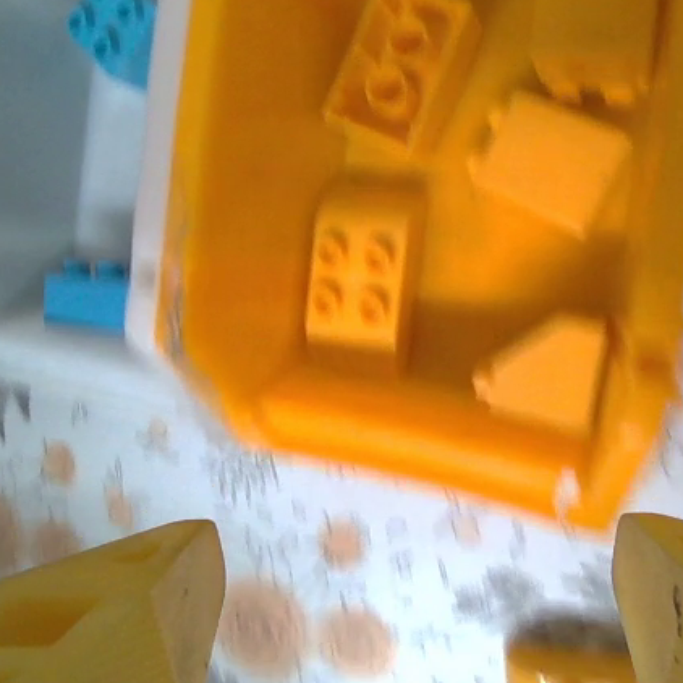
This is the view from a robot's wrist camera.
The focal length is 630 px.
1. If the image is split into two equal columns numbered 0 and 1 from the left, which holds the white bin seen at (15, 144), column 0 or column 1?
Column 0.
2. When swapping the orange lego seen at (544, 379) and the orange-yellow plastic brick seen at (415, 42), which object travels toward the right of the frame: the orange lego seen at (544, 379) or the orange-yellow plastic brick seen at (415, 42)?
The orange-yellow plastic brick.
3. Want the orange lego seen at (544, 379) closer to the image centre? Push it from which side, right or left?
Right.
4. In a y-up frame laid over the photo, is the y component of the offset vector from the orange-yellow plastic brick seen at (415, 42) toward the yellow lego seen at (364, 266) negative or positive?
Negative.
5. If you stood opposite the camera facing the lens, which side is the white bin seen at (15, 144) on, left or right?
Right.
